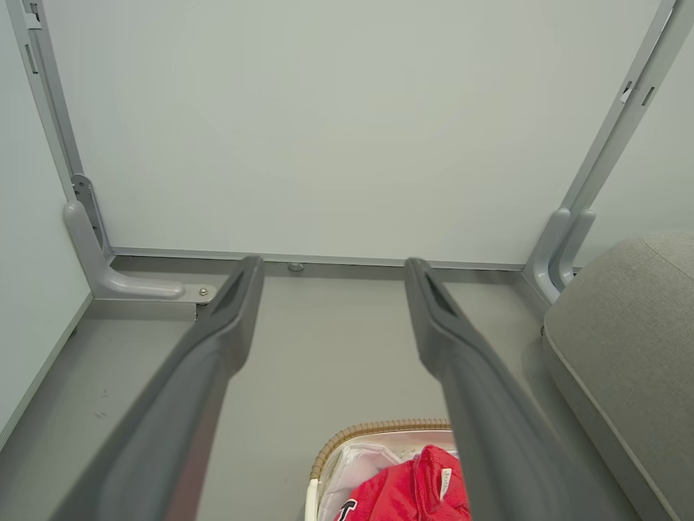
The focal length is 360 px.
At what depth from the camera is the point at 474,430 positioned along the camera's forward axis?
6.5 cm

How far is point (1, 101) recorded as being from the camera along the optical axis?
0.34m

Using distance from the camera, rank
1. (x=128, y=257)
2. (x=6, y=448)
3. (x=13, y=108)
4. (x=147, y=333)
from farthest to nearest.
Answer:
(x=128, y=257) > (x=147, y=333) > (x=6, y=448) > (x=13, y=108)

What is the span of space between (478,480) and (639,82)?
848 mm

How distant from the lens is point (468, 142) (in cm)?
65.3

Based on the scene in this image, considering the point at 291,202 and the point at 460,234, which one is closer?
the point at 291,202

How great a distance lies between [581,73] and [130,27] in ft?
2.39

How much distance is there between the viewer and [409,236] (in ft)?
2.50

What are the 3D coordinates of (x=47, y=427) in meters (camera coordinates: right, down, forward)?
(-0.432, 0.242, 0.470)

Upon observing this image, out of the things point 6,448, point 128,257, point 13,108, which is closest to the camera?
point 13,108

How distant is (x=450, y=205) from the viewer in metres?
0.73

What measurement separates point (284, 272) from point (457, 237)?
0.40 meters

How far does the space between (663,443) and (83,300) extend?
83.3 centimetres

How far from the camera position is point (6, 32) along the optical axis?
0.33m

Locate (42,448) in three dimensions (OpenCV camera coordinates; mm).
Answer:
(-419, 261, 448)

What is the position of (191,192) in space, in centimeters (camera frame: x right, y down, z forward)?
(-28.8, -12.5, 62.8)

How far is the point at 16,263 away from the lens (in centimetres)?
38.9

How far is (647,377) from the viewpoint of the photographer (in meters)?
0.45

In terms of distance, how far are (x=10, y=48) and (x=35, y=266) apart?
10.30 inches

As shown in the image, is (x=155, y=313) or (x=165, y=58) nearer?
(x=165, y=58)

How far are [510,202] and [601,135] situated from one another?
0.664 feet

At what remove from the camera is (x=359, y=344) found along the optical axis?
686mm

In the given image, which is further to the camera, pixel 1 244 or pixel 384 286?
pixel 384 286
